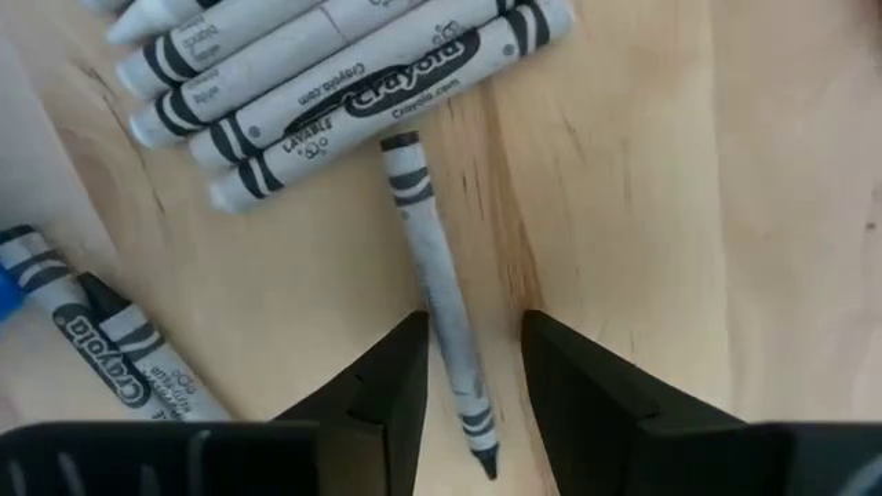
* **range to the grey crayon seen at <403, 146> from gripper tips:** 4.7 centimeters
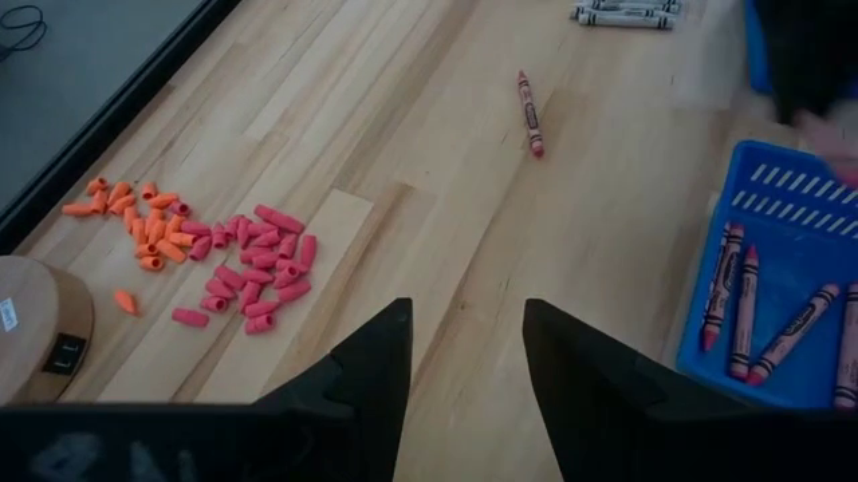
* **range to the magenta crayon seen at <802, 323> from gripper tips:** 26.4 centimeters
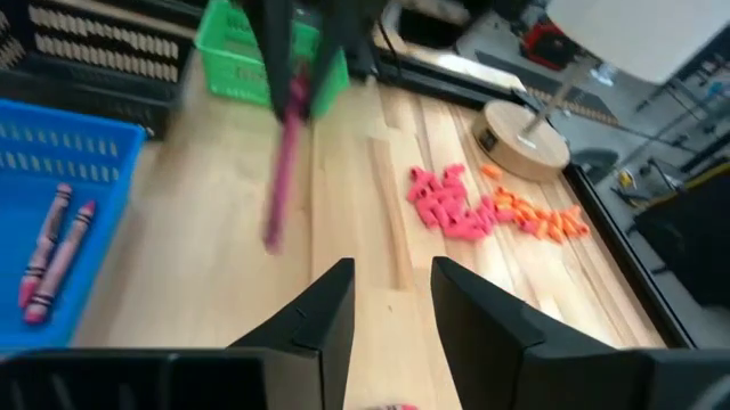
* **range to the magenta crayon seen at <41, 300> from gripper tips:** 22.5 centimeters
